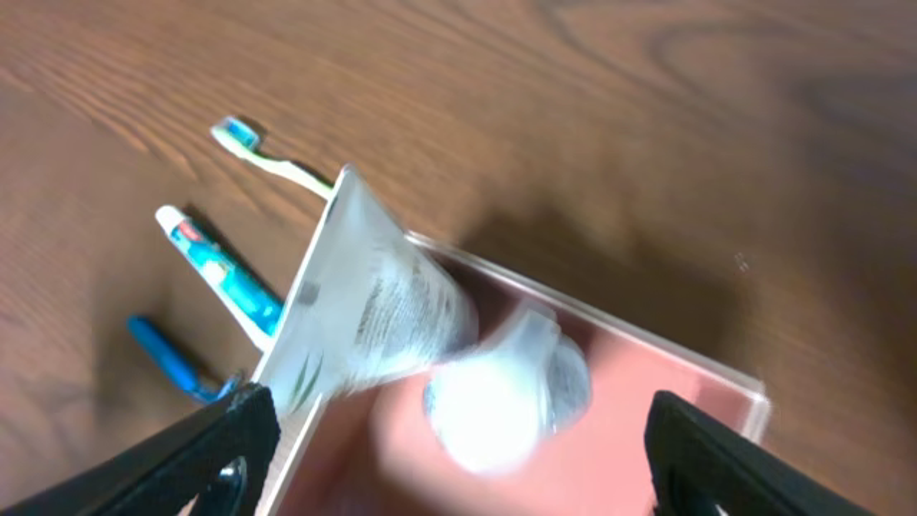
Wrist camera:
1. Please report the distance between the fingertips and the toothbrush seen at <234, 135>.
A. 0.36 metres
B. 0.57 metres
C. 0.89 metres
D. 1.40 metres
A.
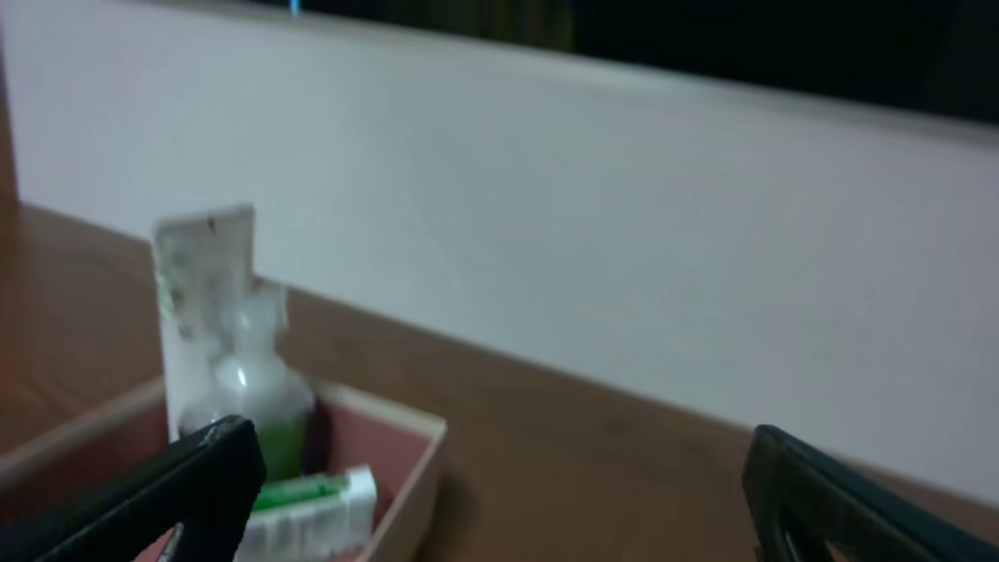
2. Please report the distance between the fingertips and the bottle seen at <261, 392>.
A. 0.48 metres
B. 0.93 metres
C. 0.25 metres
C.
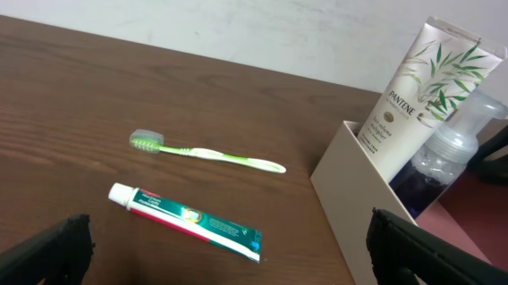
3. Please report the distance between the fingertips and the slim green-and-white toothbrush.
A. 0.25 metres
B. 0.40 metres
A.
